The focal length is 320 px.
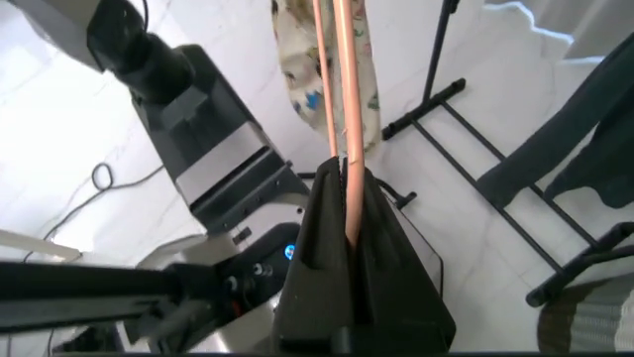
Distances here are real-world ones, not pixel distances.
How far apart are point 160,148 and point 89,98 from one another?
56.38 inches

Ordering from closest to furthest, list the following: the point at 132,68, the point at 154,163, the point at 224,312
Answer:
the point at 224,312, the point at 132,68, the point at 154,163

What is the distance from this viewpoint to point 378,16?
1.50 m

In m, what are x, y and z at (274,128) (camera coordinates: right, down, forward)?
(-0.162, -0.208, 1.322)

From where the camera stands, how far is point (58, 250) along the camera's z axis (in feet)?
3.82

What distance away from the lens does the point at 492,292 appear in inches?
38.85

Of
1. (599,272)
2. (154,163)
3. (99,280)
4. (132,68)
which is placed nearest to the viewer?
(99,280)

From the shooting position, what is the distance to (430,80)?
1.10 meters

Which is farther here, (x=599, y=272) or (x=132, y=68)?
(x=599, y=272)

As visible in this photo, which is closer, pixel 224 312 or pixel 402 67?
pixel 224 312

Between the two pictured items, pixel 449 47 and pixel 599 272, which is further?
pixel 449 47

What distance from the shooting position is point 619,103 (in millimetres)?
492

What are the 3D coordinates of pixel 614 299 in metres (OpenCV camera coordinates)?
(0.640, 0.258, 0.667)

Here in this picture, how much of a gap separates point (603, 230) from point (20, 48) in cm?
288.9

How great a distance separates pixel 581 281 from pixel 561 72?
80.0 cm

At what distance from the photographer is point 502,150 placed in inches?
45.33

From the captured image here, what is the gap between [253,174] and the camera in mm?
446

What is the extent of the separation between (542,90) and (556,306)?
80.8 cm

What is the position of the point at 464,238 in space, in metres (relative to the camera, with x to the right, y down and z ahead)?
(0.501, 0.200, 1.060)

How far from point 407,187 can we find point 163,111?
0.89m

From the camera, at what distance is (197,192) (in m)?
0.44

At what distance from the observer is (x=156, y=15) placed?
1.68 meters

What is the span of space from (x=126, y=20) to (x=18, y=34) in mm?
2260
